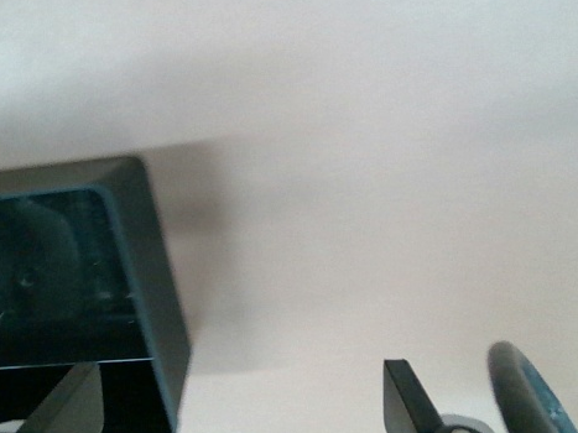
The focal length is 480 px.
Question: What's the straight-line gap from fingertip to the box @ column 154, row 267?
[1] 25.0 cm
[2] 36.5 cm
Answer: 1

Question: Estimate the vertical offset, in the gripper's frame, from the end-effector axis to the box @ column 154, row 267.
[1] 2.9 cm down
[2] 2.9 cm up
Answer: 1

